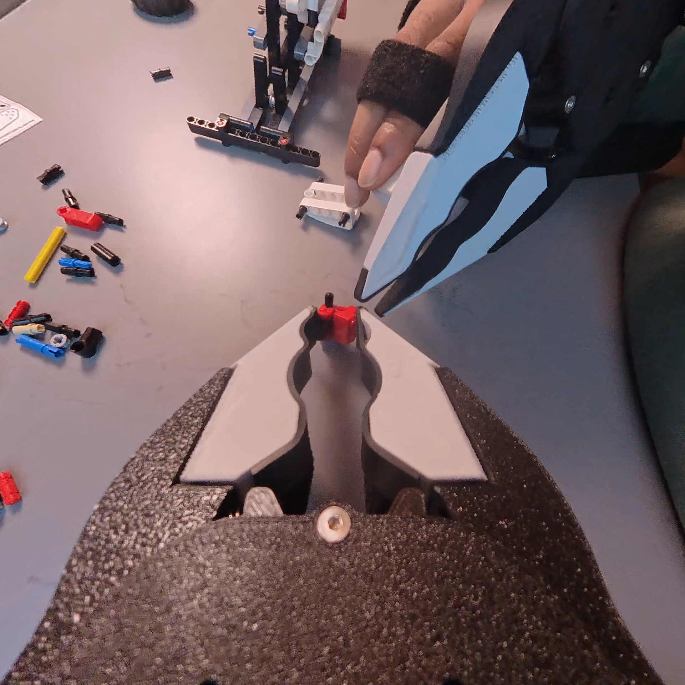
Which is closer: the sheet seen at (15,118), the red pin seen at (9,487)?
The red pin is nearer the lens.

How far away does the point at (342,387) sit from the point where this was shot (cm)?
About 16.7 cm from the camera.

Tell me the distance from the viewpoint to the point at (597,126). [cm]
That's 12.9 cm.

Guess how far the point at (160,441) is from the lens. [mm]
It's roughly 72 mm from the lens.

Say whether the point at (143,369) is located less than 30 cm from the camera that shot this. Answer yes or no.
Yes.

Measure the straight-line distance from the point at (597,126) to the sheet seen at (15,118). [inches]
14.5 in or so.

